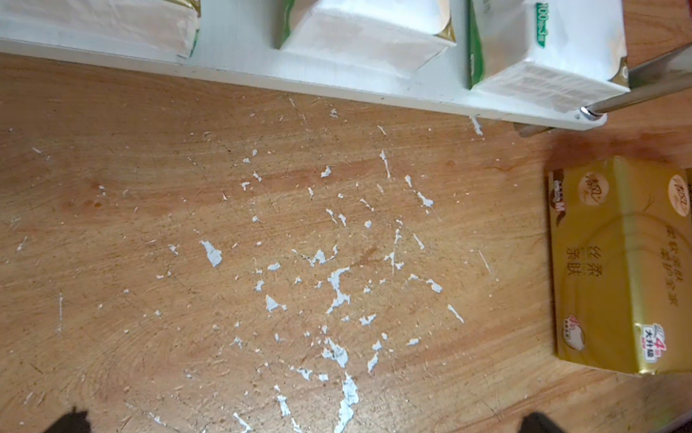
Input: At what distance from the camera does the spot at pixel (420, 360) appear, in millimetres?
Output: 343mm
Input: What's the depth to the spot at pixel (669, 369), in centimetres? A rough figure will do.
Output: 35cm
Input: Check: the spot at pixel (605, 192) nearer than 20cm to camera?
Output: no
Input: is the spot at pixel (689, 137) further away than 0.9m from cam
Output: no
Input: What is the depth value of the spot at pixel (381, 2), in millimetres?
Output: 212mm
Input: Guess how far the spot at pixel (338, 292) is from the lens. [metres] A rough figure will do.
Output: 0.32m
